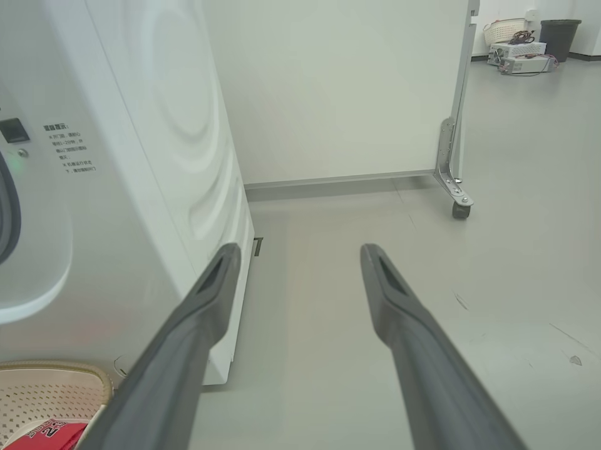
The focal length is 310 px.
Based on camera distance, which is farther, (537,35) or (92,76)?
(537,35)

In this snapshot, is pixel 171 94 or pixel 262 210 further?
pixel 262 210

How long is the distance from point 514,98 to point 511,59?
1359 millimetres

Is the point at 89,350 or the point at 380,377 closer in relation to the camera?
the point at 89,350

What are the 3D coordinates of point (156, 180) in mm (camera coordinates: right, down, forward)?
(-164, -50, 344)

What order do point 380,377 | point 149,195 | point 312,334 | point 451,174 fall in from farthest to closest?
1. point 451,174
2. point 312,334
3. point 380,377
4. point 149,195

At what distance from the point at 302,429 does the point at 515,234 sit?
0.714 m

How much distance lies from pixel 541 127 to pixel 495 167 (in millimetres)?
519

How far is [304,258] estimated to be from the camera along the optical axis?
81.6cm

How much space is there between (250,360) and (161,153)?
0.410 meters

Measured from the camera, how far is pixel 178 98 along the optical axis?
17.07 inches

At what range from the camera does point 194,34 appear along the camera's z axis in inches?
20.90

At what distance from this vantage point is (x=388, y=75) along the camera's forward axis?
820 millimetres

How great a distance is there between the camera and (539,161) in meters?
1.128

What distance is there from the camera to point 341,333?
60.6cm

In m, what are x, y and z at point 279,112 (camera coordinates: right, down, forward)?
(-0.060, -0.309, 0.862)

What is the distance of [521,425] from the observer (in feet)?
1.401

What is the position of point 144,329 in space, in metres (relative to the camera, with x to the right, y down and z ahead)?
(-0.218, 0.145, 0.407)

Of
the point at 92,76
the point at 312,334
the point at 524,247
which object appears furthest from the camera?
the point at 524,247

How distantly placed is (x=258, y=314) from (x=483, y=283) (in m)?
0.500

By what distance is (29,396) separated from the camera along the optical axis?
446mm

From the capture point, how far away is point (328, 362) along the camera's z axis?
553 millimetres

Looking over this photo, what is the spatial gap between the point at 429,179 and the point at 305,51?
0.606m
